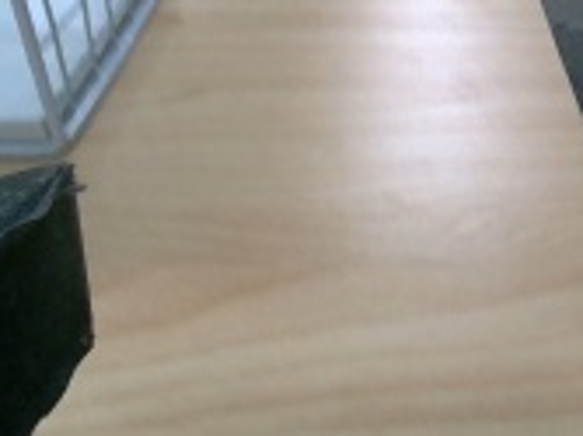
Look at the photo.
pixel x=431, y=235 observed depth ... 230mm
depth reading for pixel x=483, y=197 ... 242mm
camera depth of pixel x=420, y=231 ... 231mm
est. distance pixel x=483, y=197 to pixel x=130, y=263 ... 111mm
